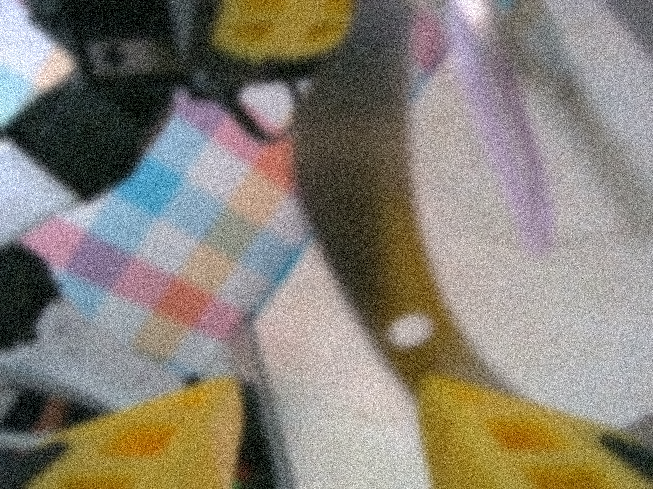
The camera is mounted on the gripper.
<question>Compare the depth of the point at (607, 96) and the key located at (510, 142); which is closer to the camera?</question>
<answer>point at (607, 96)</answer>
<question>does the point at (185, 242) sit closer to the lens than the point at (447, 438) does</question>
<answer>No.</answer>
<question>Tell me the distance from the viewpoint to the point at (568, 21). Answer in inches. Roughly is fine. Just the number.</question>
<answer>20</answer>
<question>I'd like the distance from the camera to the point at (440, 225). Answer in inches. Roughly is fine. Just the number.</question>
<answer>19</answer>
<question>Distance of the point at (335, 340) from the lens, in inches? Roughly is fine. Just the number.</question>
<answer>21</answer>
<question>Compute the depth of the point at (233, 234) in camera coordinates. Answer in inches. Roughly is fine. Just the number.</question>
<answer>31</answer>
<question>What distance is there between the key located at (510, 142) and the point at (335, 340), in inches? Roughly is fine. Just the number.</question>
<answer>13</answer>
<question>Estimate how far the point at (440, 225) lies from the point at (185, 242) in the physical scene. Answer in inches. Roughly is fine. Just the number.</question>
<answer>19</answer>
